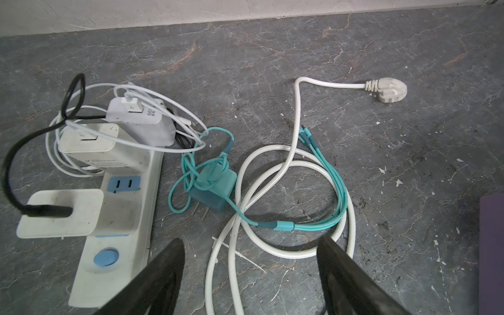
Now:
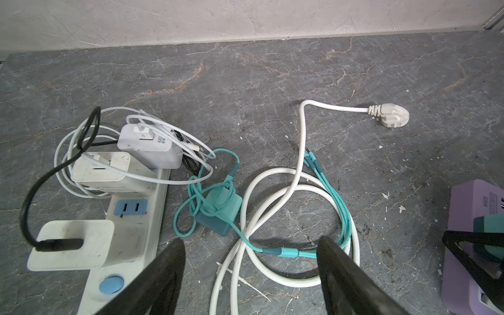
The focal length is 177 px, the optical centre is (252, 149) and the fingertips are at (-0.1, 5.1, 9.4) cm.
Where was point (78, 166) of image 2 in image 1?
[66, 138]
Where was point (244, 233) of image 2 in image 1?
[239, 207]
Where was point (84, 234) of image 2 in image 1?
[74, 203]
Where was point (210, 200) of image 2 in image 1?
[204, 174]
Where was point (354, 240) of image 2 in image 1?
[350, 214]
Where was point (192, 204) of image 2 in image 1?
[186, 181]
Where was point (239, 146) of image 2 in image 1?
[234, 125]
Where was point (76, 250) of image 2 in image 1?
[66, 218]
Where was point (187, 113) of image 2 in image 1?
[180, 94]
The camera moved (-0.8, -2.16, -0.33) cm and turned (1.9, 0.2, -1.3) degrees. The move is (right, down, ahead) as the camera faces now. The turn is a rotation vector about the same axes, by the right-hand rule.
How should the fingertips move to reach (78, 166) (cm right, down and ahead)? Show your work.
Same point in image 1: (66, 138)
Lens distortion: small
Without the rotation = (66, 138) rotated by (-1.9, -0.2, 1.3) degrees = (65, 140)
Parallax in y = 140 - 166 = -26 px
Pixels from centre = 140 - 149 = -9 px
Depth = (focal length · move down - pixels from centre · move ahead) / parallax = (177 · (-2.16) - (-9) · (-0.33)) / (-26) = (-382.32 - 2.97) / (-26) = -385.29 / (-26) = 14.8 cm
Right of the camera = (x - centre x) · depth / focal length = (78 - 252) · 14.8 / 177 = -14.5 cm
Down from the camera = (y - centre y) · depth / focal length = (166 - 149) · 14.8 / 177 = 1.4 cm
Offset = (right, down, depth) - fingertips = (-14.5, 1.4, 14.8) - (-0.1, 5.1, 9.4) = (-14.4, -3.7, 5.4) cm
Is that point where the fingertips would close? no
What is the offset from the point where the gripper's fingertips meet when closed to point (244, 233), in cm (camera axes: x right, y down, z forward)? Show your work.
Same point in image 1: (239, 207)
Lens distortion: small, but non-square pixels can throw off triangulation
Estimated depth ≈ 20.8 cm
Right of the camera ≈ -0.9 cm
Down from the camera ≈ 9.3 cm
Offset = (right, down, depth) - fingertips = (-0.9, 9.3, 20.8) - (-0.1, 5.1, 9.4) = (-0.8, 4.2, 11.4) cm
Is that point where the fingertips would close? no
